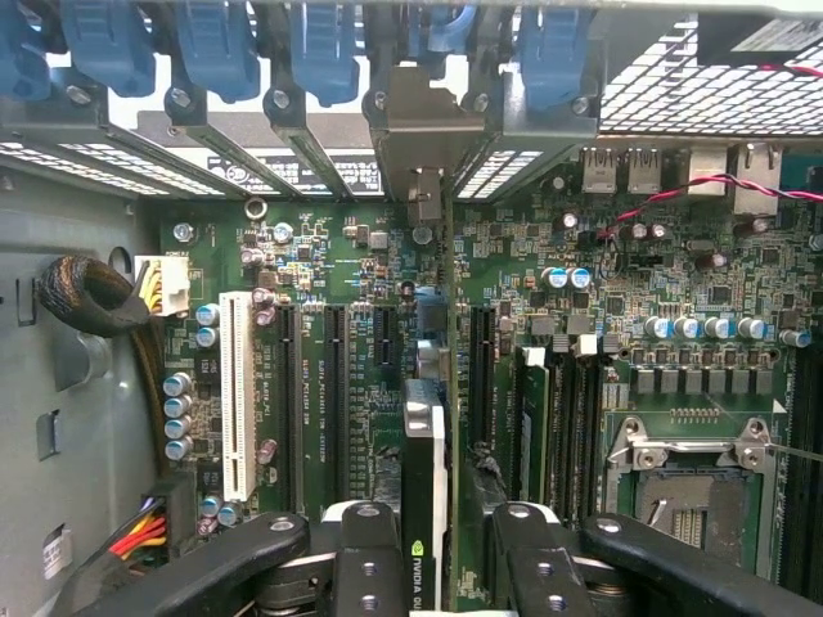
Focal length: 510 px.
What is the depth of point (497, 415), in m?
0.22
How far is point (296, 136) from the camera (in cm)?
11.3
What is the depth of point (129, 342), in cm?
20.3
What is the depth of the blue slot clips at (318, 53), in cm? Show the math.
Actual span ~ 1.1 cm
Opposite edges: (291, 56), (353, 51)
Apparent span = sqrt((353 - 291)**2 + (56 - 51)**2) = 62 px
Distance = focal length * actual span / apparent span = 510 * 1.1 / 62 = 9.0 cm
